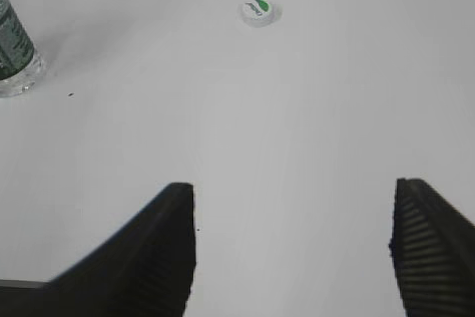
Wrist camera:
Please say distance from gripper finger tip until the bottle seen at (11, 64). (Unit: millimetres) A rough figure will do. Number only.
379
